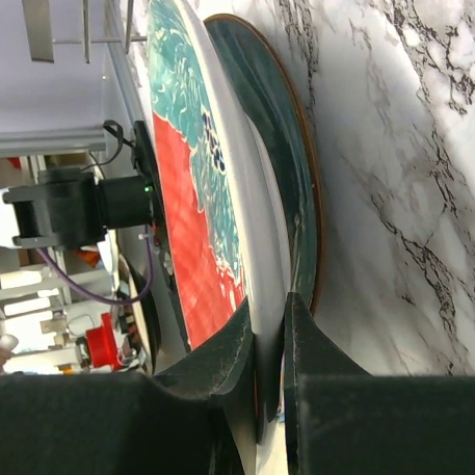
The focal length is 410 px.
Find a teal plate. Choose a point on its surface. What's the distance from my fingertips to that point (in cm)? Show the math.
Where the fingertips would meet: at (274, 302), depth ≈ 14.9 cm
Teal plate: at (259, 77), depth ≈ 19.6 cm
Ahead = object depth − fingertip depth = 19.6 − 14.9 = 4.7 cm
Right of the fingertips ≈ -0.9 cm
Down from the fingertips ≈ -10.2 cm
Distance = √(ahead² + right² + down²) = √(4.7² + (-0.9)² + (-10.2)²) = 11.3 cm
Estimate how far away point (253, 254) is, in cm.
11.0
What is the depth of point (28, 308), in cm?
224.8
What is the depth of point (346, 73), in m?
0.184
